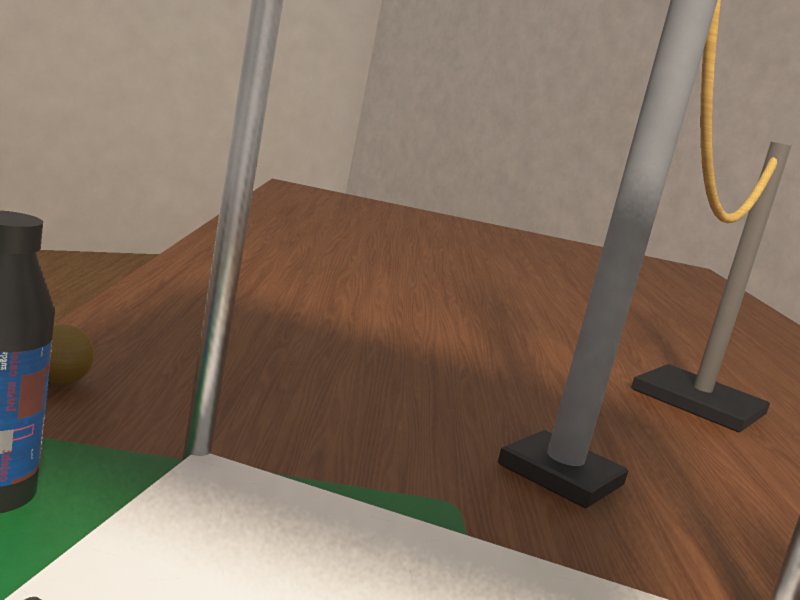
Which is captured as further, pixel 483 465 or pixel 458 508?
pixel 483 465

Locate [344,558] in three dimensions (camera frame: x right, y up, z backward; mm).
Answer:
(-28, -130, -414)

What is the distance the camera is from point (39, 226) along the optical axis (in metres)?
0.384

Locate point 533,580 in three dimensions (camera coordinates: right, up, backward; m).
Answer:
(0.069, -0.146, -0.430)

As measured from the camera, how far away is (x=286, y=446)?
537 millimetres

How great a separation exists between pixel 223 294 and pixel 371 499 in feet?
0.492

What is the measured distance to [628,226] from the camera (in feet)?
1.714

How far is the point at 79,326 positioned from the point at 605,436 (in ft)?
1.429

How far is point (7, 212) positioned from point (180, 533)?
0.176m

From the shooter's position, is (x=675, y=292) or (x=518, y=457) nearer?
(x=518, y=457)

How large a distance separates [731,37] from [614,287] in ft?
7.860

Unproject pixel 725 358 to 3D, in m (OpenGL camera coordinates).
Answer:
(0.397, -0.071, -1.006)

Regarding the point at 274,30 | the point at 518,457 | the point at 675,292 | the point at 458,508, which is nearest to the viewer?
the point at 274,30

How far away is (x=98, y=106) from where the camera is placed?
11.129 ft

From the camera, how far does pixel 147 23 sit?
340.1 cm

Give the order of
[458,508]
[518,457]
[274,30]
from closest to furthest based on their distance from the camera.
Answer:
[274,30], [458,508], [518,457]

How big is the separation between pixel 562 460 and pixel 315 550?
0.214 meters

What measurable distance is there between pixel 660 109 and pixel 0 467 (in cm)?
41.6

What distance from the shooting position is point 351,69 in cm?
404.2

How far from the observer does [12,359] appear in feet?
1.253

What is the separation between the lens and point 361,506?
467 millimetres

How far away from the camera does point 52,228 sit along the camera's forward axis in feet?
11.290
